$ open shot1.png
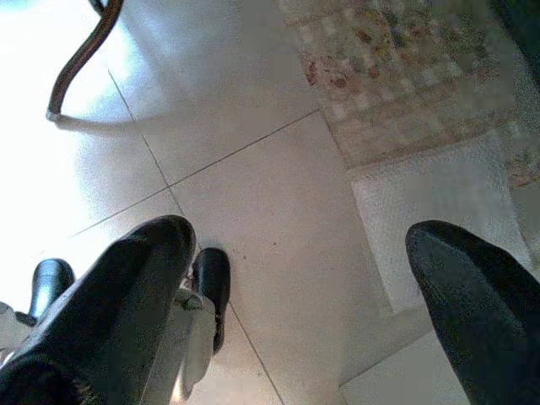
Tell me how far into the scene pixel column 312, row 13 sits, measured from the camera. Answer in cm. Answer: 68.3 centimetres
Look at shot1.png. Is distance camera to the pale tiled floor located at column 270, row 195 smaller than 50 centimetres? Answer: no
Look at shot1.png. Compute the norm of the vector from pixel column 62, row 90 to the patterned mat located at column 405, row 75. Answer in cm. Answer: 64.4 centimetres
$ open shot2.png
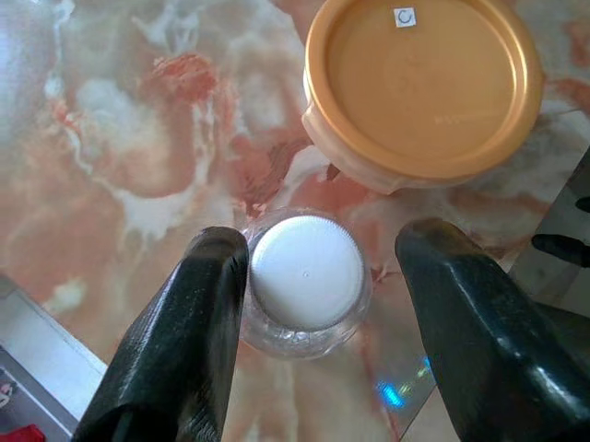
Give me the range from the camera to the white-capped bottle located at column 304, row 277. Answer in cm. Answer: 8.9 centimetres
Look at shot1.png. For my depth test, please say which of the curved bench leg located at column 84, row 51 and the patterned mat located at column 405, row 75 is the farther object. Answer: the patterned mat
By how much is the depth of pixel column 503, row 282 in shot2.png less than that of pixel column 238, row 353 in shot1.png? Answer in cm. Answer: 57.7 centimetres
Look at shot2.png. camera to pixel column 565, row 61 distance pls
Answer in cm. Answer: 25.7 centimetres
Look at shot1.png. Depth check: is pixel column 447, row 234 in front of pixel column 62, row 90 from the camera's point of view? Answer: yes
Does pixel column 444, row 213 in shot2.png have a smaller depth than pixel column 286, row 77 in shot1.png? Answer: yes
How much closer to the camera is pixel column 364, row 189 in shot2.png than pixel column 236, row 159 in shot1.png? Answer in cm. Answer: 42.5 centimetres
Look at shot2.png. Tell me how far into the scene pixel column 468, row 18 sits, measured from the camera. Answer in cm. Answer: 19.6 centimetres
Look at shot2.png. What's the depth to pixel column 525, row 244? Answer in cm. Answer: 22.9 centimetres
